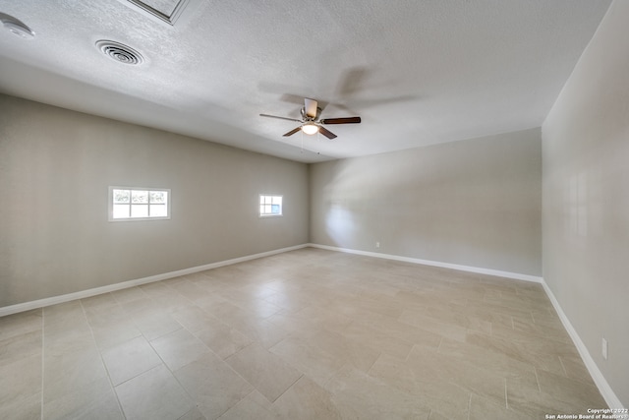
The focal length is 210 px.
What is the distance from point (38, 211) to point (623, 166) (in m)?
5.99

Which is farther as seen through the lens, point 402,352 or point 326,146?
point 326,146

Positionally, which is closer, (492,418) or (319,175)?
(492,418)

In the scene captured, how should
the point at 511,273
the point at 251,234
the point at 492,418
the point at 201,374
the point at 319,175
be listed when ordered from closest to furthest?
the point at 492,418 → the point at 201,374 → the point at 511,273 → the point at 251,234 → the point at 319,175

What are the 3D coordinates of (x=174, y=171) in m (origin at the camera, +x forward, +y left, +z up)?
(4.20, 2.76, 0.75)

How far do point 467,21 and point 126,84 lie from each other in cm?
344

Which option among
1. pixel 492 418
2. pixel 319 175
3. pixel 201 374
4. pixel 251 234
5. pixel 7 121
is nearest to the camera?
pixel 492 418

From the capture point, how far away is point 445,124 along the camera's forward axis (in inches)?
145

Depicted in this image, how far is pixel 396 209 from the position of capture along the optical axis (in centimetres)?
543

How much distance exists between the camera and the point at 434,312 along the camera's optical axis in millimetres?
2777

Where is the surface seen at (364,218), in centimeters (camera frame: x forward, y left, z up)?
(598, -139, -25)

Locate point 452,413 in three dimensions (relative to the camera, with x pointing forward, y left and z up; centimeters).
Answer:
(142, -92, -136)

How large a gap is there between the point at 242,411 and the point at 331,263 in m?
3.83

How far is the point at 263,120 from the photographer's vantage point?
137 inches

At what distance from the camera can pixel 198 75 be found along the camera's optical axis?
2293mm

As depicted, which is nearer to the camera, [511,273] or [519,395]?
[519,395]

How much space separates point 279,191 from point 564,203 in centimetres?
550

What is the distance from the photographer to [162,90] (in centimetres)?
261

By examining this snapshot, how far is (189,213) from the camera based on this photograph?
4414 mm

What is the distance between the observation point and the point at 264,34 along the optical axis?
175 centimetres

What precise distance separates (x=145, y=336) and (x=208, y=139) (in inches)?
146

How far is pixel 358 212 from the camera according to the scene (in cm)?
610

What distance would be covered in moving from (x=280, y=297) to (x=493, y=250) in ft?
13.8
